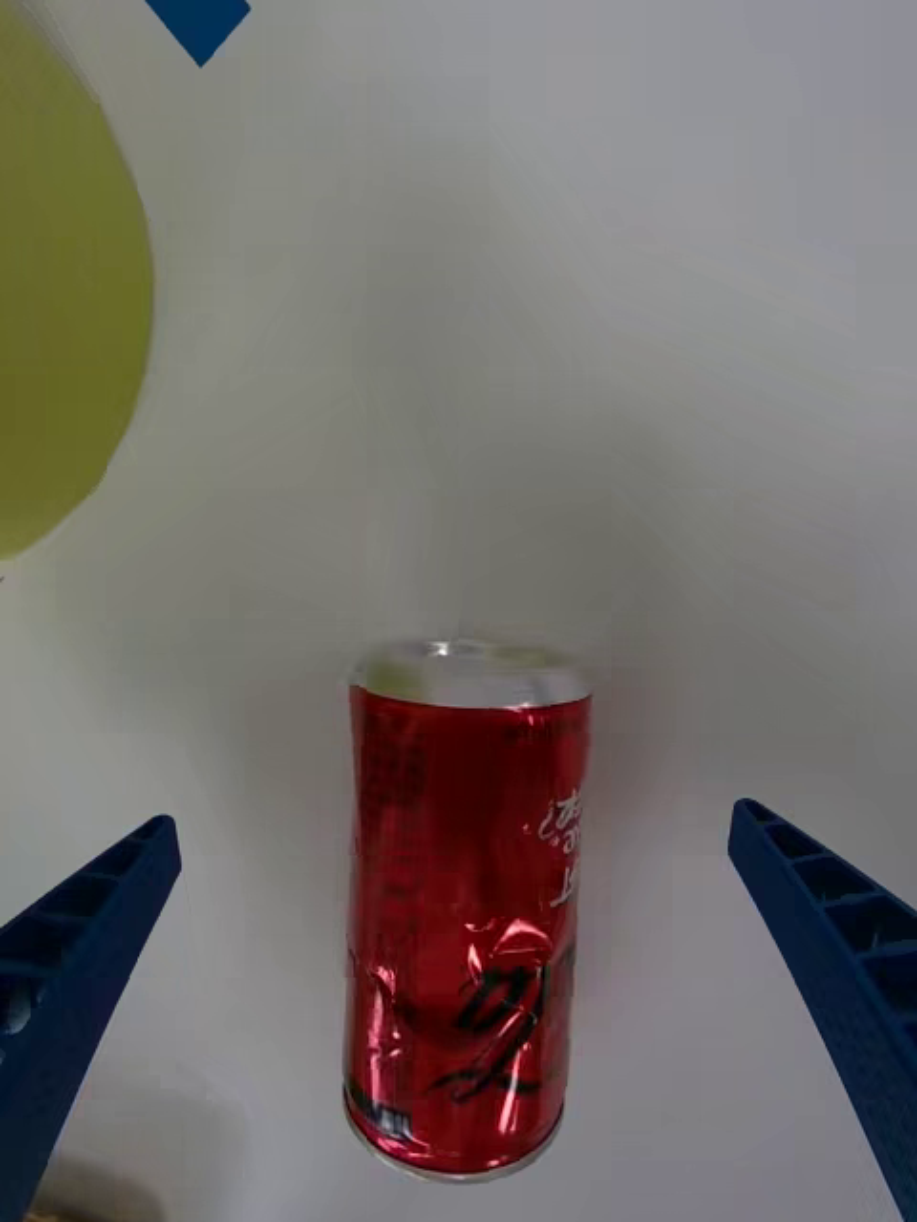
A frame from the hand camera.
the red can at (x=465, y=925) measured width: 5 centimetres
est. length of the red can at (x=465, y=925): 11 centimetres
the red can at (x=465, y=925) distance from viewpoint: 15 centimetres
